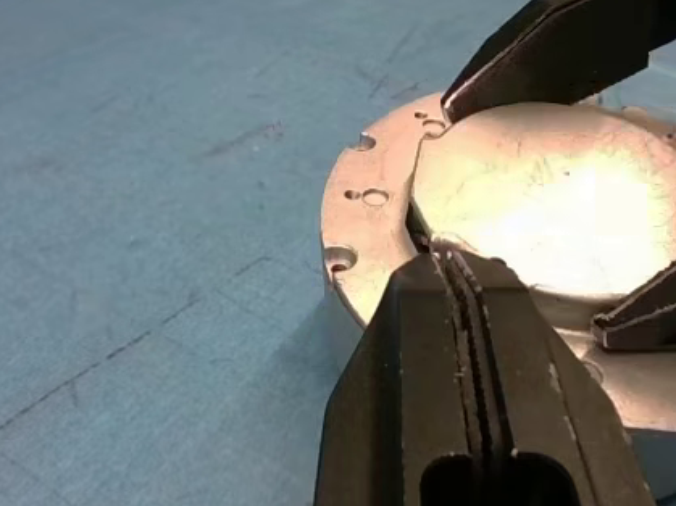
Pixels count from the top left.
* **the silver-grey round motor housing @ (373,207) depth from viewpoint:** 12.5 centimeters
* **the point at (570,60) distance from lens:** 13.5 centimeters
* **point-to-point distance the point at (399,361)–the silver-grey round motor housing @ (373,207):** 6.0 centimeters
